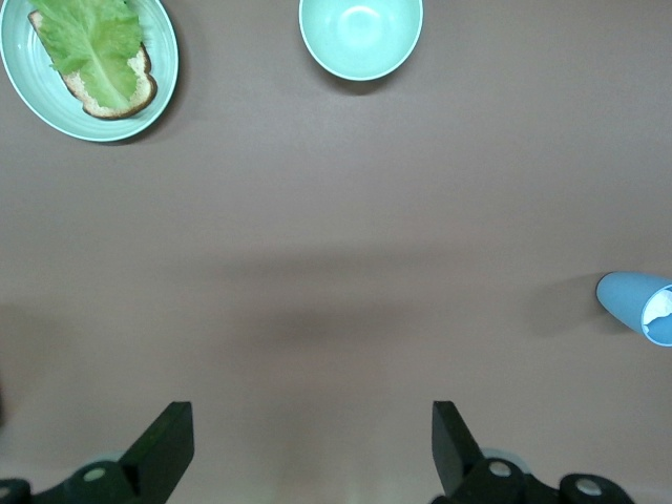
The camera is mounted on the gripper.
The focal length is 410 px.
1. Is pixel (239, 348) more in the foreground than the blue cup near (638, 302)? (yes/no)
No.
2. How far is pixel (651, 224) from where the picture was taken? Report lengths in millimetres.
I'd estimate 552 millimetres.
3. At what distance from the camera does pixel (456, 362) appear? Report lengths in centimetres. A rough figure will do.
I'd estimate 59 centimetres.
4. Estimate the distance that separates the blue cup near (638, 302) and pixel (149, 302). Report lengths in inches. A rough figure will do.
approx 25 inches
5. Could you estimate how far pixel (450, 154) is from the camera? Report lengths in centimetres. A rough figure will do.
That's 52 centimetres.
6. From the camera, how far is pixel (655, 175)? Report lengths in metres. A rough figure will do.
Depth: 0.54 metres.
